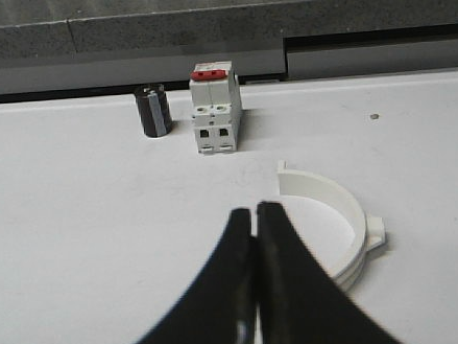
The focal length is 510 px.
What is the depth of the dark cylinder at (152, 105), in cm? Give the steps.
Real size ~ 5.0 cm
Opposite edges: (147, 85), (160, 135)
Size in the image = sqrt((160 - 147)**2 + (135 - 85)**2) = 52 px
Distance = focal length * real size / size in the image = 510 * 5.0 / 52 = 49.0 cm
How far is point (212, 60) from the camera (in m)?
0.582
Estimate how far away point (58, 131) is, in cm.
54.0
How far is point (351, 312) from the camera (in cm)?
7.2
